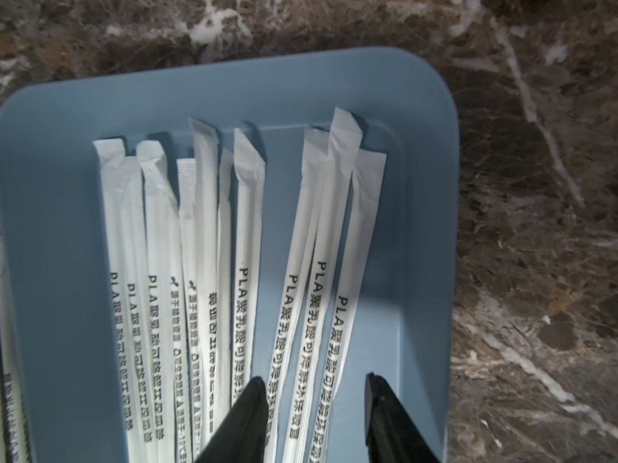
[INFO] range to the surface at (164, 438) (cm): 15
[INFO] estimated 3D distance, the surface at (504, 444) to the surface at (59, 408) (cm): 23
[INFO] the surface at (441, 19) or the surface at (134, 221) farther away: surface at (134, 221)
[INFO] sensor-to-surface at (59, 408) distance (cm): 13
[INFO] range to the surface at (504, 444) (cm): 13
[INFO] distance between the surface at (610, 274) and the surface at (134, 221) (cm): 23
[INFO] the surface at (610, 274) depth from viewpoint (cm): 12
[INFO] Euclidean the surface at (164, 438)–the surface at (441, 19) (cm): 25
